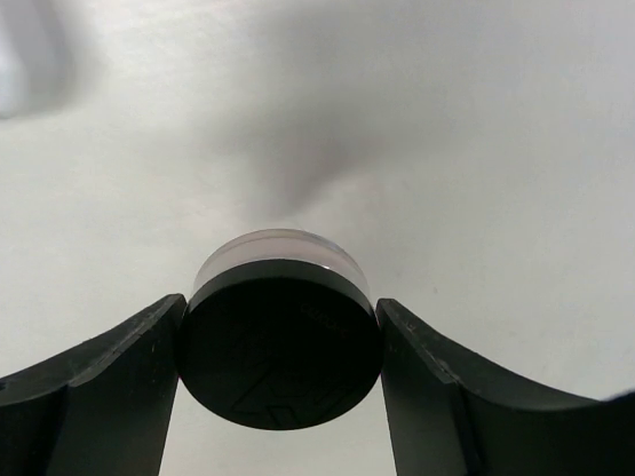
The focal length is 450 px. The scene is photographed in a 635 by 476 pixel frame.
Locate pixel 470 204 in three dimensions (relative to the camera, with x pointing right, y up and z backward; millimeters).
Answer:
(83, 18, -245)

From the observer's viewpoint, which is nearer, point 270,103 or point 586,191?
point 270,103

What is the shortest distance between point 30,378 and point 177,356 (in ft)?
0.179

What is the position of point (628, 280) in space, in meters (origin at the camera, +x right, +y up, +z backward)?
(0.185, -0.026, -0.270)

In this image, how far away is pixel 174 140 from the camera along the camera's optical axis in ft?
0.725

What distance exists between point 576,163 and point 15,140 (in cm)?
28.6

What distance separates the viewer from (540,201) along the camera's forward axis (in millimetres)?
247

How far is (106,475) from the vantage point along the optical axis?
3.32 inches

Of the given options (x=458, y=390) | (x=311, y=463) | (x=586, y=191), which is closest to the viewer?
(x=458, y=390)

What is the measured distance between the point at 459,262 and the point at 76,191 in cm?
21.2

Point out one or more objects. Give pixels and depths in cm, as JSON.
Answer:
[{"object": "table", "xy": [509, 144], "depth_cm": 23.4}, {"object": "small round jar", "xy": [279, 344], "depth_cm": 12.7}]

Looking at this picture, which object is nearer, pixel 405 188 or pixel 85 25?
pixel 85 25

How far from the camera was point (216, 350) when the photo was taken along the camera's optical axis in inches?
4.99

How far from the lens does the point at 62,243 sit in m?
0.237

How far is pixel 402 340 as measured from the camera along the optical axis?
0.109m

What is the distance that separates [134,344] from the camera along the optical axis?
3.87 inches

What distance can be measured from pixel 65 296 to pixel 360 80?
0.201m

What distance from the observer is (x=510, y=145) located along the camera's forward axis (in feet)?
0.769
